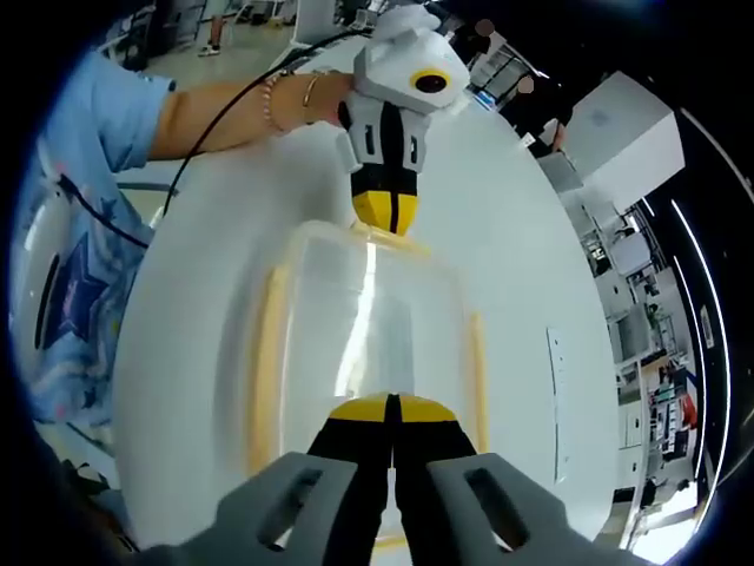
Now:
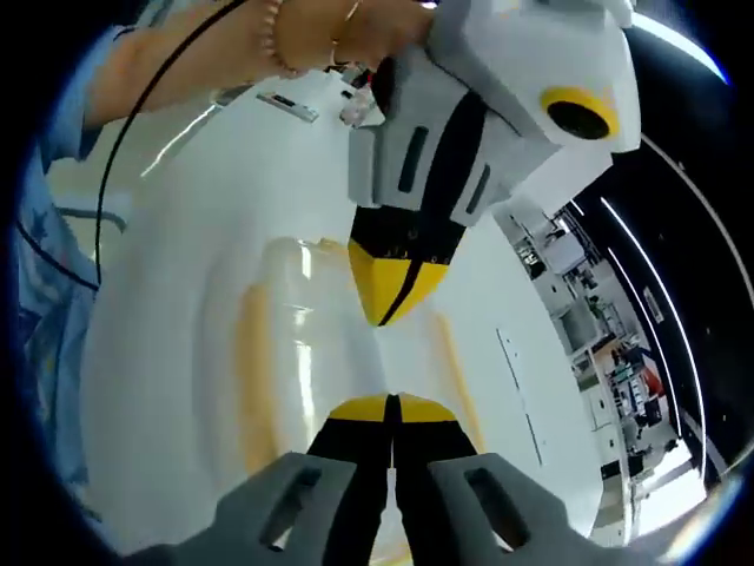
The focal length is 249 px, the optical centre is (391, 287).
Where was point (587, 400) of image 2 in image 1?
[623, 415]
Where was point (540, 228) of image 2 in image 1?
[609, 222]
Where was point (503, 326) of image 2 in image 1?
[555, 324]
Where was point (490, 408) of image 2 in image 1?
[520, 412]
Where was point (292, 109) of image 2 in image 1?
hidden
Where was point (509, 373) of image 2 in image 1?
[550, 376]
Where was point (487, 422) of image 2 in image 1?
[512, 426]
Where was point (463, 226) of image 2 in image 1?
moved
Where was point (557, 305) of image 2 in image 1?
[616, 309]
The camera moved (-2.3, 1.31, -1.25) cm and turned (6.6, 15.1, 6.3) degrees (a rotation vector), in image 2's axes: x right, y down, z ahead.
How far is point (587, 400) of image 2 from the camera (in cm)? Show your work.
Match in image 1: (623, 415)
Lens distortion: too large to triangulate
Depth by eye ≈ 151.7 cm
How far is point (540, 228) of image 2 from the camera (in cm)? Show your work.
Match in image 1: (609, 222)
Lens distortion: too large to triangulate
Depth by eye ≈ 232.4 cm
